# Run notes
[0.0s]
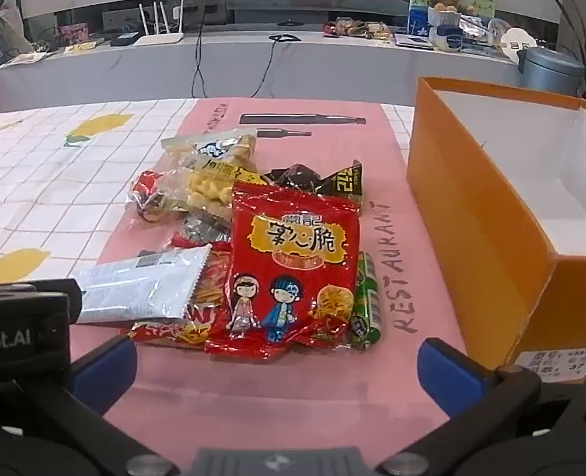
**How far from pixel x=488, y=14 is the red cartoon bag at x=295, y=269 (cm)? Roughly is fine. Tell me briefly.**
About 184 centimeters, straight-line.

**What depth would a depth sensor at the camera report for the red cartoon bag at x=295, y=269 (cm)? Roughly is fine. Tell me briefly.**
24 centimeters.

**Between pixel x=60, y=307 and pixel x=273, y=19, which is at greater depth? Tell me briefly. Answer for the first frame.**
Pixel x=273, y=19 is further.

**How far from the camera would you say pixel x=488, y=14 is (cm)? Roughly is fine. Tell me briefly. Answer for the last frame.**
Pixel x=488, y=14 sits about 156 centimeters away.

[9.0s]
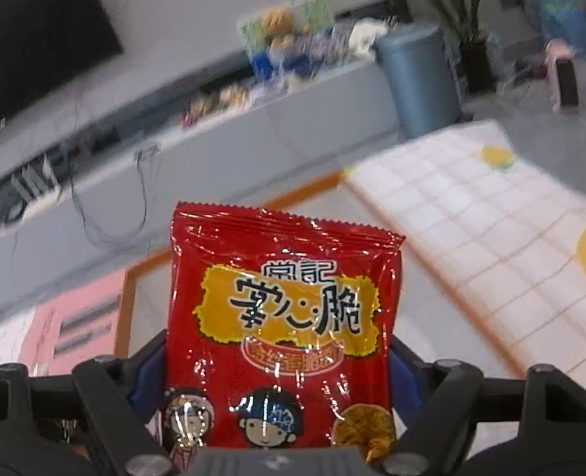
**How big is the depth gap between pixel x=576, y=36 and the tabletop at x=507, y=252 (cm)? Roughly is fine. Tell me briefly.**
My estimate is 121 centimeters.

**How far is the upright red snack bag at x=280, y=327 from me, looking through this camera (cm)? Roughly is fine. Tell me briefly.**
The camera is 10 centimeters from the upright red snack bag at x=280, y=327.

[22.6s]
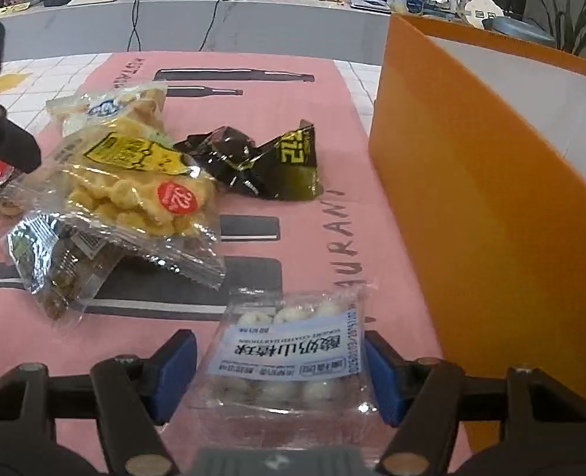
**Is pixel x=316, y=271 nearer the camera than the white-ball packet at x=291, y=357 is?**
no

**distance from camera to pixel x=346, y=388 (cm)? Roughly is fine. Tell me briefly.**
Looks like 12 centimeters.

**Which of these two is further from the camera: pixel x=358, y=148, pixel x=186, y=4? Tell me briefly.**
I think pixel x=186, y=4.

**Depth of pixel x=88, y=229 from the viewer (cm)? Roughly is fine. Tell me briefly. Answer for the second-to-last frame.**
Its depth is about 159 centimeters.

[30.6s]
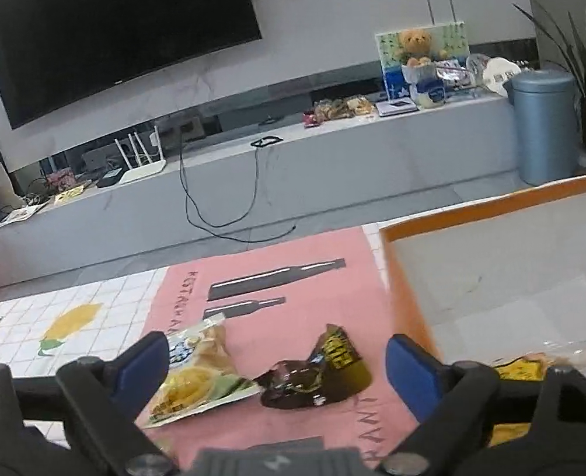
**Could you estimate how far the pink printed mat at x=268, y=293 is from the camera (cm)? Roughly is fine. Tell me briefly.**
Roughly 51 centimeters from the viewpoint.

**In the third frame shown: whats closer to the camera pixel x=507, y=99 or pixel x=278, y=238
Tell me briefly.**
Looks like pixel x=278, y=238.

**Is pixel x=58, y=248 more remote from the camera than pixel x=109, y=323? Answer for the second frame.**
yes

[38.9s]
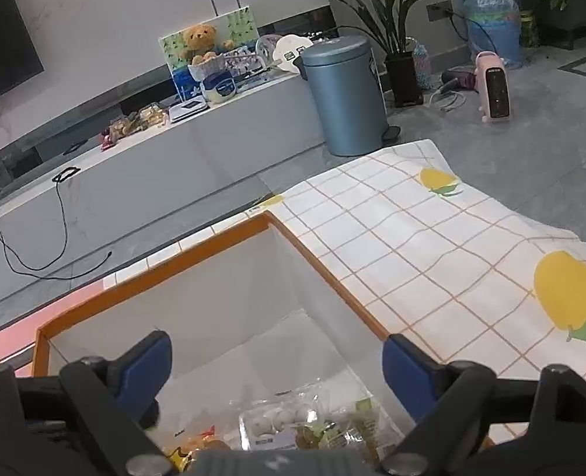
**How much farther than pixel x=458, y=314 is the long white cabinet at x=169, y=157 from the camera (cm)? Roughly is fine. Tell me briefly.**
Around 113 centimeters deeper.

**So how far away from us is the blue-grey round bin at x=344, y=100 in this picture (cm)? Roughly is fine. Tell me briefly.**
The depth is 140 centimeters.

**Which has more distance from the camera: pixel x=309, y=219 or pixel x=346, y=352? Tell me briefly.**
Pixel x=309, y=219 lies farther out.

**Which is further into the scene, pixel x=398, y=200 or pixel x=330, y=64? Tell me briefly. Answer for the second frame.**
Pixel x=330, y=64 is the farther one.

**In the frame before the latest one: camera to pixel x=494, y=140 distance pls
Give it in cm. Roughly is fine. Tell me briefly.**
It's roughly 149 centimeters from the lens.

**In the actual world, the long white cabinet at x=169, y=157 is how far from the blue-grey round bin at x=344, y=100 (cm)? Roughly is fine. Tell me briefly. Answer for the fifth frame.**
Roughly 63 centimeters.

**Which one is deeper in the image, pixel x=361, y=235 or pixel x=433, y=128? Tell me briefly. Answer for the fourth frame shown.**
Pixel x=433, y=128, I'd say.

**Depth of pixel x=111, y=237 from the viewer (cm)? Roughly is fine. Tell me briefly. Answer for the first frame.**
Roughly 38 centimeters from the viewpoint.

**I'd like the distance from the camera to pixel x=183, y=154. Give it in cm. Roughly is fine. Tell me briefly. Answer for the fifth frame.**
Depth: 148 centimeters.

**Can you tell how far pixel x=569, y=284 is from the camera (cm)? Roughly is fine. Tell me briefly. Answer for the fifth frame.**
It's roughly 31 centimeters from the lens.

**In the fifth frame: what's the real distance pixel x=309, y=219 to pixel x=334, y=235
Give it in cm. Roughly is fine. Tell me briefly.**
roughly 5 centimeters

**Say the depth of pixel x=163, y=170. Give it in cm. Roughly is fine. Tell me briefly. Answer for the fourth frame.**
The depth is 163 centimeters.

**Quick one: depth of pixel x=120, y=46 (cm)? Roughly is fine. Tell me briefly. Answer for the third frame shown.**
Around 138 centimeters.

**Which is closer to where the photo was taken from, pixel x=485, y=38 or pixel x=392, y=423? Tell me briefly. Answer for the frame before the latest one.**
Pixel x=392, y=423, I think.

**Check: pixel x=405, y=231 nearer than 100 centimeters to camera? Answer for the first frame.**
yes

